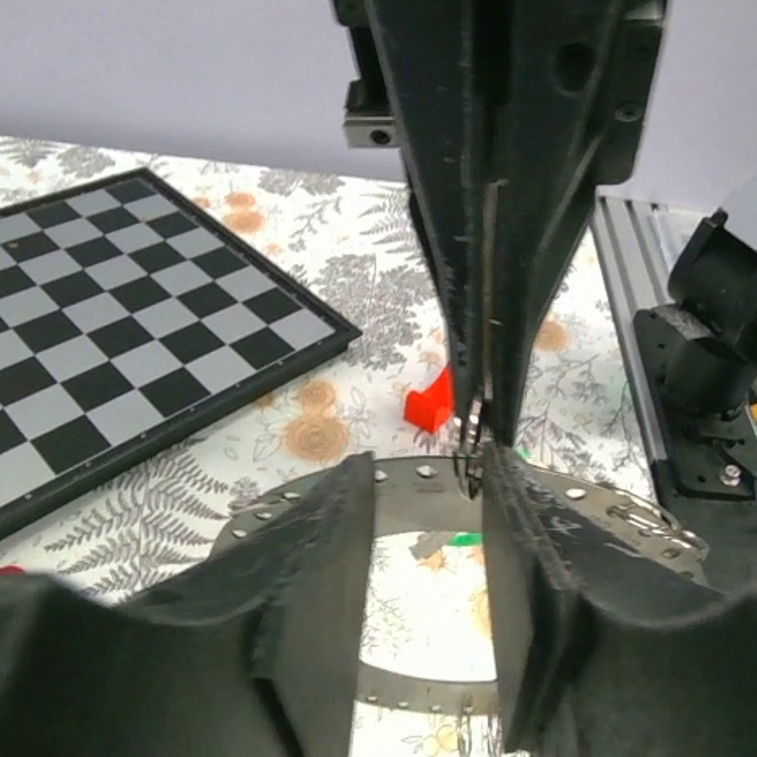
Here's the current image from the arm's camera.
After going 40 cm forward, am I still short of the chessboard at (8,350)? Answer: no
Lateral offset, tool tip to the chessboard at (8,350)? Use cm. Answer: left 29.0
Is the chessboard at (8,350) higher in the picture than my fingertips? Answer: yes
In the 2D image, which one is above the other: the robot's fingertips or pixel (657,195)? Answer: pixel (657,195)
